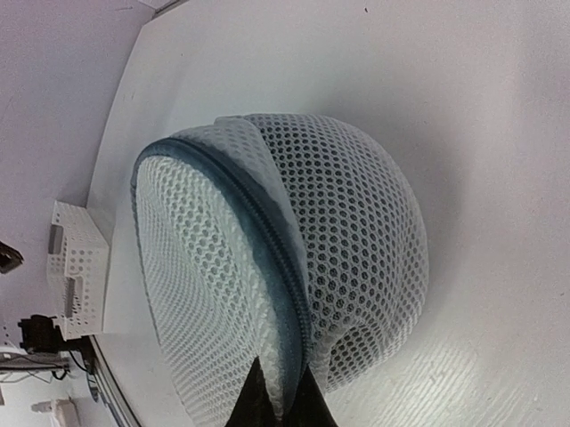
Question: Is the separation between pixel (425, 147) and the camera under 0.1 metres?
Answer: No

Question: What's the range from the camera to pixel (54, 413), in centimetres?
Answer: 63.4 centimetres

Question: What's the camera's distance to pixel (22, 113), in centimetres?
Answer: 49.4 centimetres

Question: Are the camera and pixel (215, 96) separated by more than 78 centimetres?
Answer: No

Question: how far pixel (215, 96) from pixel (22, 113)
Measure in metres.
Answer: 0.544 metres

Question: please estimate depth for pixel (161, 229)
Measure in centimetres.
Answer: 14.0 centimetres

